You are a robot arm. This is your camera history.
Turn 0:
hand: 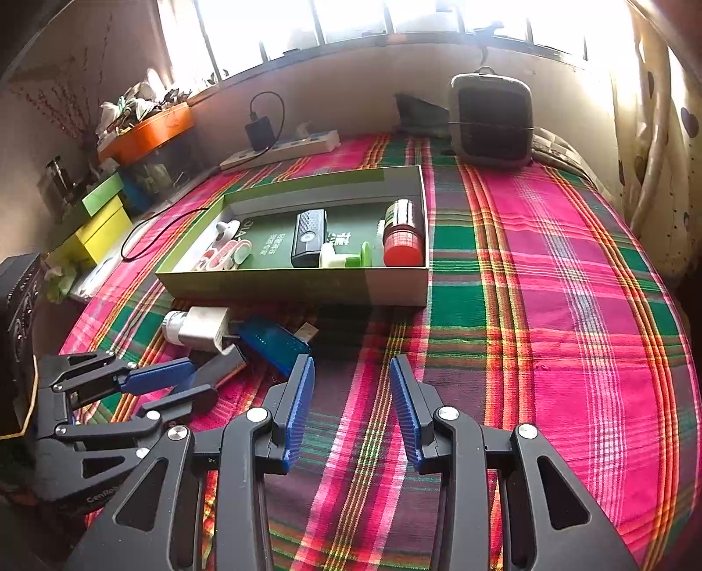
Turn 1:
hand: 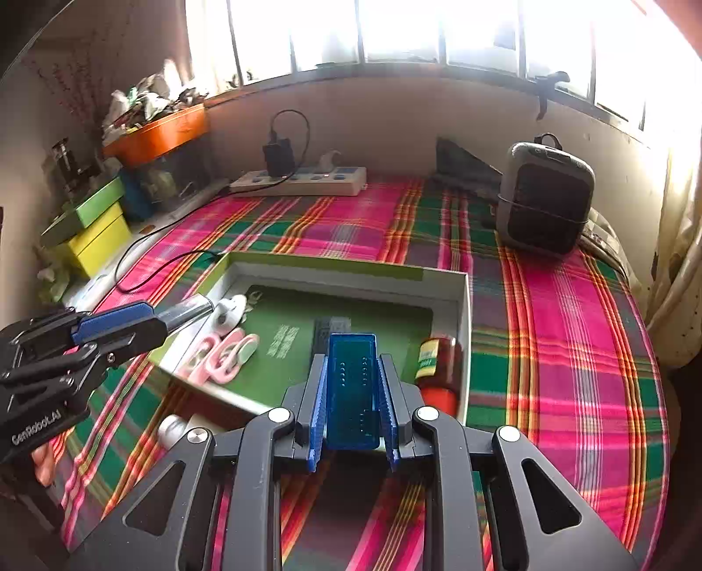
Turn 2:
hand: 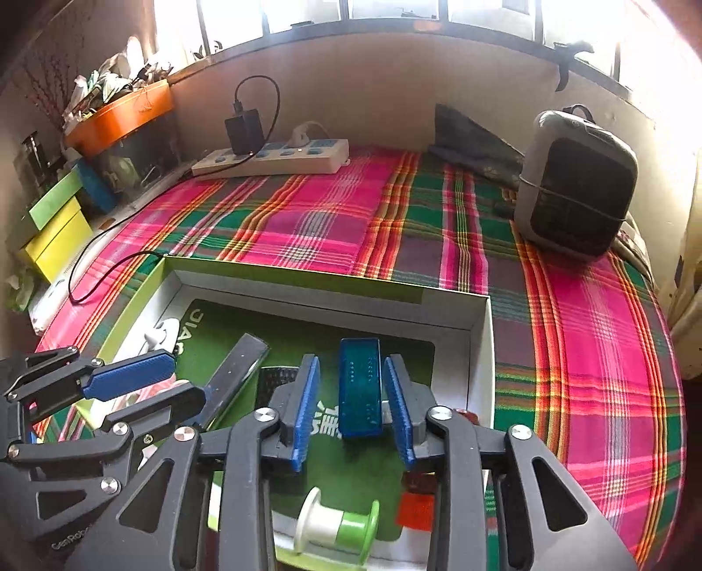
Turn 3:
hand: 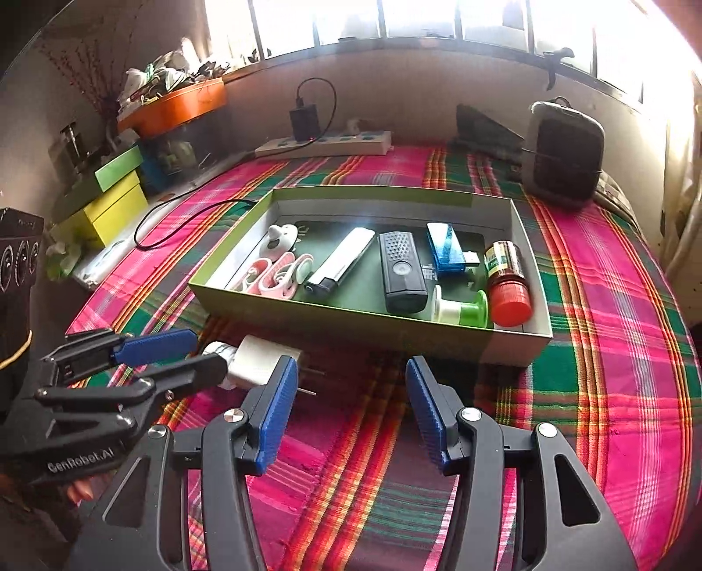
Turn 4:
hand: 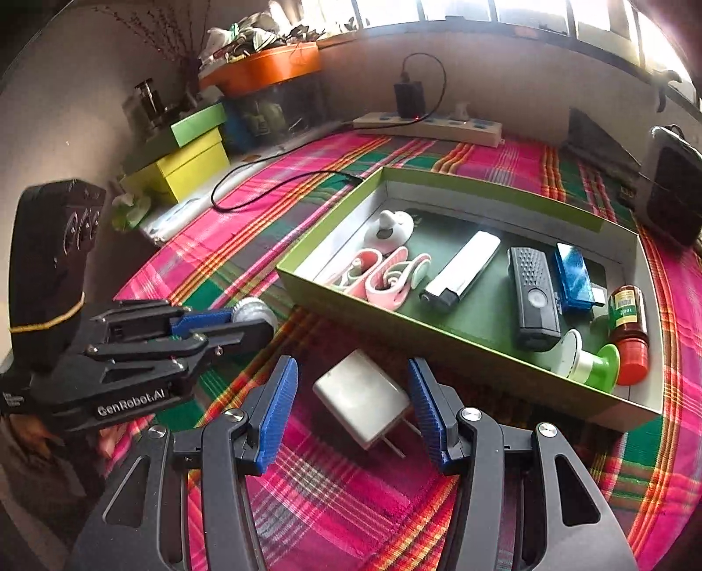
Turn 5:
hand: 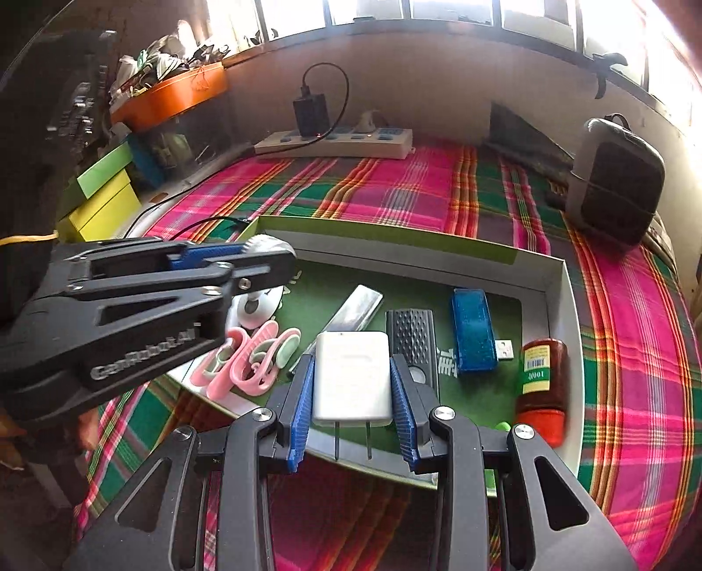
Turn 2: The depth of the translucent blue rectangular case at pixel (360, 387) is 13.2 cm.
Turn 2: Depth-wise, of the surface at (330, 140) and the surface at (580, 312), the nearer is the surface at (580, 312).
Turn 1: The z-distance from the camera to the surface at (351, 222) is 35.7 cm.
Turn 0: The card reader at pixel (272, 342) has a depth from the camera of 16.3 cm.
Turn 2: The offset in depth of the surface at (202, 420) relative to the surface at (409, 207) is -13.9 cm.
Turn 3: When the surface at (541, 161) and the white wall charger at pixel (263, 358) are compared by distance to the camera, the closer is the white wall charger at pixel (263, 358).
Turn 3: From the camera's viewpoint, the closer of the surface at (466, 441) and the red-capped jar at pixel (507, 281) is the surface at (466, 441).
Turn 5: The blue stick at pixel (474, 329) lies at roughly 14.5 cm from the camera.
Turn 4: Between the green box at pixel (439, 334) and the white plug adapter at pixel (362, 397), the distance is 4.5 cm.
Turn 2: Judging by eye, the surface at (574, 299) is 17.5 cm from the camera.
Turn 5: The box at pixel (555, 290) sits 14.9 cm from the camera.
